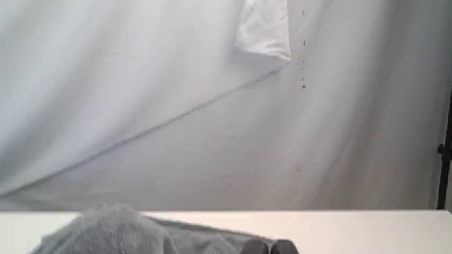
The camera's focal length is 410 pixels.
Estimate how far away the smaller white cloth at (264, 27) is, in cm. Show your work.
Actual span ≈ 13.1 cm
Edges: (238, 27), (287, 27)
Span in pixels = 287 - 238 = 49 px
Distance = focal length × actual span / span in pixels = 410 × 13.1 / 49 = 109.6 cm
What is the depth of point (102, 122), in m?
1.174
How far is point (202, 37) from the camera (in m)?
1.115
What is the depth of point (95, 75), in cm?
113.0
